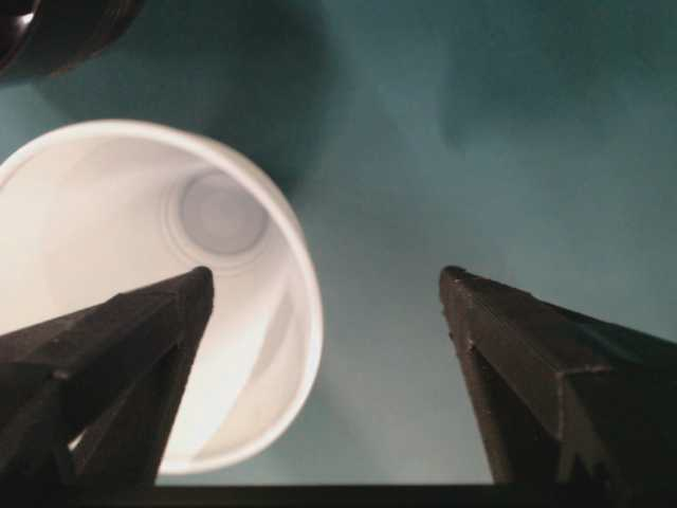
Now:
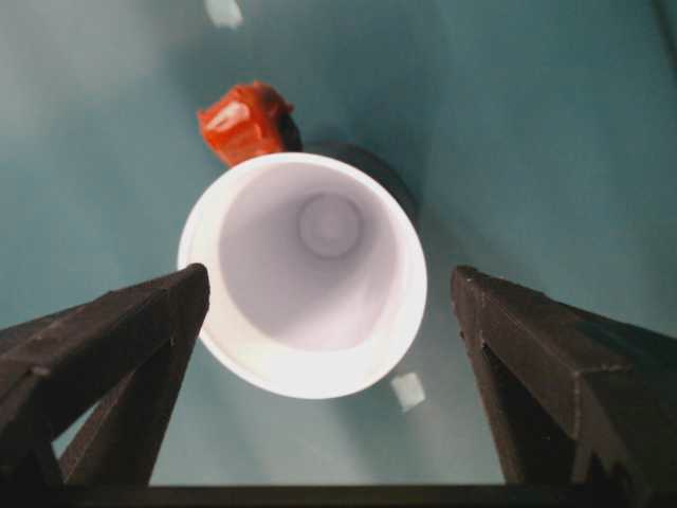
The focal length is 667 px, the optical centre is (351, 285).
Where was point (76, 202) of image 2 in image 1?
out of view
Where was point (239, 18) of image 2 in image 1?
out of view
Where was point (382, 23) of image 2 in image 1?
out of view
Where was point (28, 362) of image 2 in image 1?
on the gripper
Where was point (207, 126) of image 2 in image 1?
out of view
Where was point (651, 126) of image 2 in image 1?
out of view
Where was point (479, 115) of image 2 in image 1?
out of view
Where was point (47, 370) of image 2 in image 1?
on the gripper
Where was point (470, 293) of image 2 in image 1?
on the gripper
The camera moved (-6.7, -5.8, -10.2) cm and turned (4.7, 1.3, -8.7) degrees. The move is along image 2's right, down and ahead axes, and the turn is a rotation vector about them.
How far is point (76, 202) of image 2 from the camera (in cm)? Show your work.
Match in image 1: out of view, so can't triangulate
Depth ≈ 29.9 cm
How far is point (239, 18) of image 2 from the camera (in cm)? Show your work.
Match in image 1: out of view, so can't triangulate
Depth ≈ 26.7 cm
